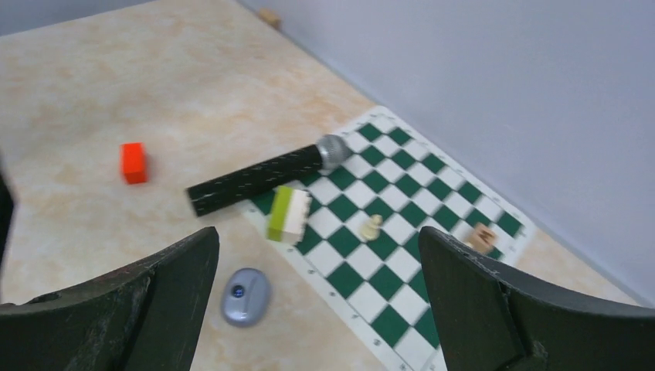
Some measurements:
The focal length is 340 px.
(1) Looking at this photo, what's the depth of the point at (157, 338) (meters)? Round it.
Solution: 0.09
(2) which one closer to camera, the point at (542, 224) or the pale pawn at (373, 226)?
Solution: pale pawn at (373, 226)
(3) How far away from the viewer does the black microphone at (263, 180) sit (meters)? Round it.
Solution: 0.44
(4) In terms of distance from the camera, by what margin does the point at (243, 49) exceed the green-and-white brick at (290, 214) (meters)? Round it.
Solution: 0.22
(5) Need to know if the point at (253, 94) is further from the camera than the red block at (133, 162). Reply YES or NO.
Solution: YES
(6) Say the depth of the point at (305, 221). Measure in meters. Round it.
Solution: 0.45
